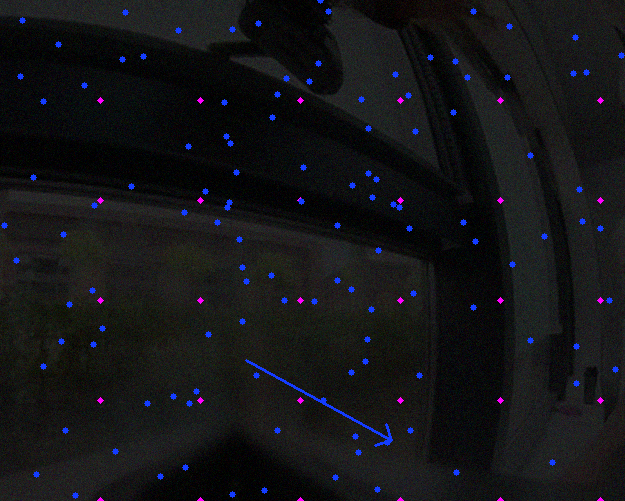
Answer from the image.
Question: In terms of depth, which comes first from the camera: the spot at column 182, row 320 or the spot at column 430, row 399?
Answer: spot at column 182, row 320

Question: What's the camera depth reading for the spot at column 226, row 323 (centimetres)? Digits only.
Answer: 27.6

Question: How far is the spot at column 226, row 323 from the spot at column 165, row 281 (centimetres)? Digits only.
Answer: 7.9

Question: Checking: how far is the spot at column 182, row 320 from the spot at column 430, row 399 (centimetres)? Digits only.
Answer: 45.6

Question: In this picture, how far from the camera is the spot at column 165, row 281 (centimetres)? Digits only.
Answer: 24.1

